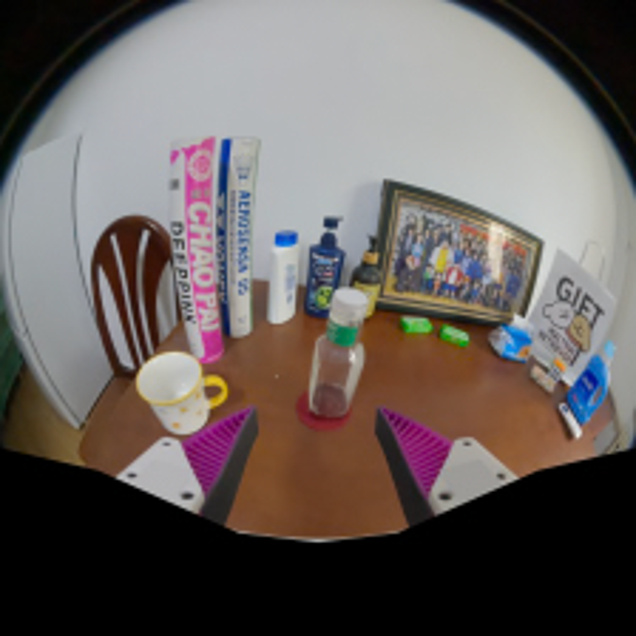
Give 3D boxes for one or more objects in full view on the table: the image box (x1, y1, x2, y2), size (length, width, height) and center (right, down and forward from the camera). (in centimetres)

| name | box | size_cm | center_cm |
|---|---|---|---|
| white yellow mug | [136, 352, 227, 434] | [12.4, 9.1, 9.0] | [-19.3, 11.2, 30.5] |

